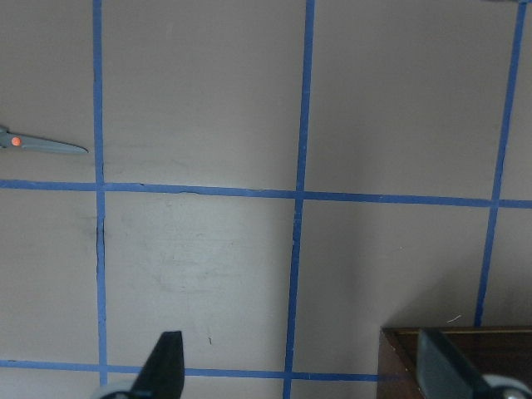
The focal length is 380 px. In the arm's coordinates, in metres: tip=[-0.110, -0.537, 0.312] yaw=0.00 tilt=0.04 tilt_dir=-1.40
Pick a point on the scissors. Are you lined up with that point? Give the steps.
Scissors: at (25, 141)
Spot straight below the gripper: (276, 211)
Gap right in the image ~ -0.296 m
Gap up in the image ~ 0.087 m
Image right, in the arm's axes = (cos(yaw), sin(yaw)) = (cos(0.00), sin(0.00)) = (1.000, 0.000)
Image up, in the arm's axes = (-sin(yaw), cos(yaw)) = (0.000, 1.000)
Move = gap right * image right + gap up * image up = -0.296 * (1.000, 0.000) + 0.087 * (0.000, 1.000) = (-0.296, 0.087) m
New position = tip + move = (-0.110, -0.537) + (-0.296, 0.087) = (-0.406, -0.450) m
Distance to move = sqrt((-0.296)**2 + 0.087**2) = 0.309 m
Lined up (within 0.02 m)? 0.309 >= 0.02, so no
